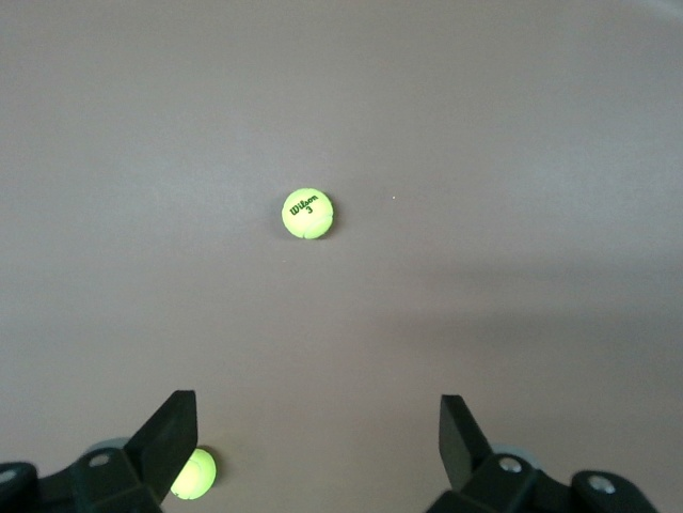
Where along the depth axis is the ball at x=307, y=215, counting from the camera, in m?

0.537 metres

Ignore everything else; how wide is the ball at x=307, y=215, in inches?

2.8 inches

